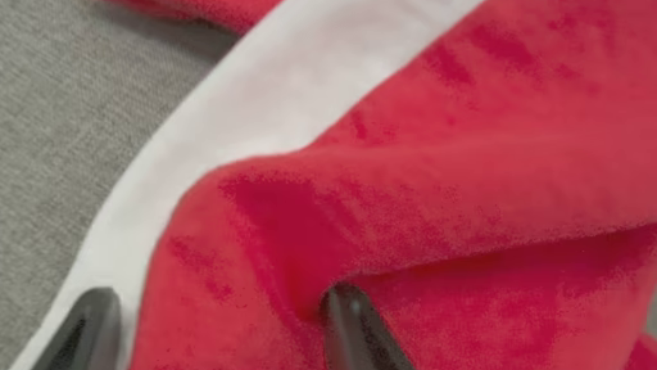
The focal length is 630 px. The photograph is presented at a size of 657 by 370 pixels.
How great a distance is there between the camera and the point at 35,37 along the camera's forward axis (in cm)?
15.2

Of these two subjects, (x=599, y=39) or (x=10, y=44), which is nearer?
(x=599, y=39)

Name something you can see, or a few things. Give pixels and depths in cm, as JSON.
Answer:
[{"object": "red cloth", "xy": [529, 89], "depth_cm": 10.9}]

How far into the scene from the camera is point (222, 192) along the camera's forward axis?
97mm

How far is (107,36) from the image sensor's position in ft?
0.51

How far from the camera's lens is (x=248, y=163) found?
0.10 meters

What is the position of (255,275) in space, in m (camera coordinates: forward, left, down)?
(0.099, 0.011, 0.014)

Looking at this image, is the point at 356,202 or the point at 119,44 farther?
the point at 119,44

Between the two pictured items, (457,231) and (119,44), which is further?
(119,44)

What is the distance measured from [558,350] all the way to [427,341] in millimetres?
19

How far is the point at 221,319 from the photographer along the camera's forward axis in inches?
3.78

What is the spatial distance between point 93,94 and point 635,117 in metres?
0.11

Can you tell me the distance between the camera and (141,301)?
0.309 feet

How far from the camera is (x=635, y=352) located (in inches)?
4.62

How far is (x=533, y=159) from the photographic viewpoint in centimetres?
9.9

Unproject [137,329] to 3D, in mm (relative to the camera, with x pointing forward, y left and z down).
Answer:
(93, 29, 22)

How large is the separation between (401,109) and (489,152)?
0.053 ft
